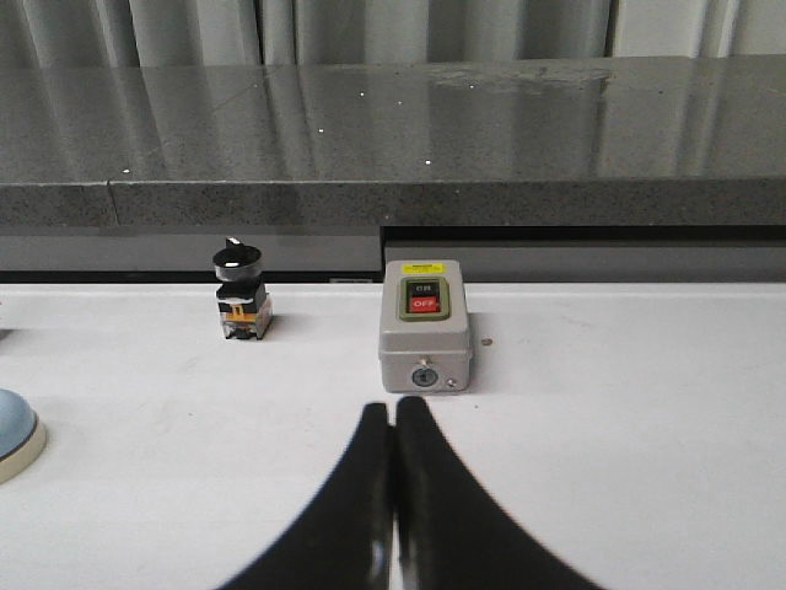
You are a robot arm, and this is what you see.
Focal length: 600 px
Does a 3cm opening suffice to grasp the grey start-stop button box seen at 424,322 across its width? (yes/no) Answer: no
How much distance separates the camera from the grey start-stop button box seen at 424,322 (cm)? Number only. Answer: 38.3
